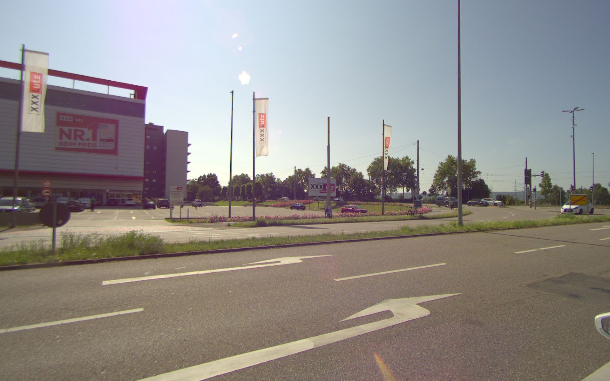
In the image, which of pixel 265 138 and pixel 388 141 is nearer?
pixel 265 138

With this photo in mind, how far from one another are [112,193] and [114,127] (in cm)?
1501

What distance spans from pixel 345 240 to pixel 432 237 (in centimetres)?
334

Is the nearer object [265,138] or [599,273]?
[599,273]

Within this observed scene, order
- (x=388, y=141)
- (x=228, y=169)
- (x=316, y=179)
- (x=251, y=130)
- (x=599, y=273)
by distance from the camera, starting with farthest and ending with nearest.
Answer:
1. (x=316, y=179)
2. (x=388, y=141)
3. (x=228, y=169)
4. (x=251, y=130)
5. (x=599, y=273)

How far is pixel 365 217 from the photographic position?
28013mm

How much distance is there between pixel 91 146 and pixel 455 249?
8249 cm

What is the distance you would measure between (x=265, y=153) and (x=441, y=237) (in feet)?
65.9

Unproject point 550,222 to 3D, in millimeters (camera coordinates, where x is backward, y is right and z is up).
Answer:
(-17353, 13504, -1568)

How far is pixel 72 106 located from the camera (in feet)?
227

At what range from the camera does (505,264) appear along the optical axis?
269 inches

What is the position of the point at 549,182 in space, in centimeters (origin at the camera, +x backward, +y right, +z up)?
(-7918, 6130, 264)

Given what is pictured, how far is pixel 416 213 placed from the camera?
3207 cm

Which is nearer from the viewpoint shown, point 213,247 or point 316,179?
point 213,247

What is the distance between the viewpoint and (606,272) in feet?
20.5

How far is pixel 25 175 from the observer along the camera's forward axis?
65.1 m

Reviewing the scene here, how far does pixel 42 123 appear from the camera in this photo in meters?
20.7

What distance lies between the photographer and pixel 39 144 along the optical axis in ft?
218

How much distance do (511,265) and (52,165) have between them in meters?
85.0

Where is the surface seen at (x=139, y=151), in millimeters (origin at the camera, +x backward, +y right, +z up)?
(-75755, -40633, 9652)

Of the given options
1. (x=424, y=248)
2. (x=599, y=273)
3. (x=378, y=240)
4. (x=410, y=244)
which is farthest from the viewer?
(x=378, y=240)

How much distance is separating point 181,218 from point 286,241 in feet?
71.6

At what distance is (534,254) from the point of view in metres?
8.00
